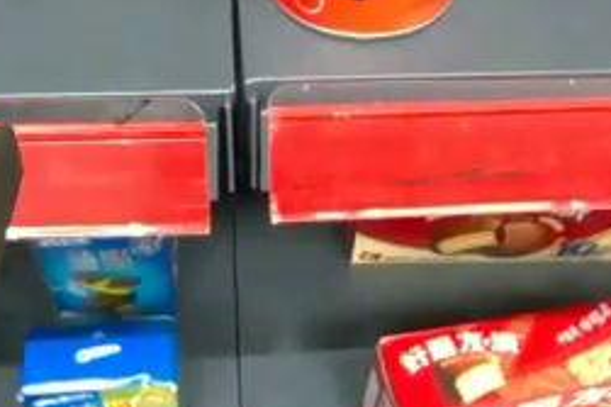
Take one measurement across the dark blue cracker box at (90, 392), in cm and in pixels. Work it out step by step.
True size ≈ 9.5 cm
Edge pixels: (20, 398), (175, 386)
Size in pixels = √((175 − 20)² + (398 − 386)²) = 155 px
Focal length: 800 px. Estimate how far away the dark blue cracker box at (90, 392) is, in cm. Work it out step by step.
Depth = focal length × true size ÷ size in pixels = 800 × 9.5 ÷ 155 = 49.0 cm
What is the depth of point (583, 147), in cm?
26.6
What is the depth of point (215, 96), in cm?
26.1
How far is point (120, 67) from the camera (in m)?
0.267
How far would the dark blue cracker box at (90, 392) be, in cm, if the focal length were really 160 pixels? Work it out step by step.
Depth = focal length × true size ÷ size in pixels = 160 × 9.5 ÷ 155 = 9.8 cm
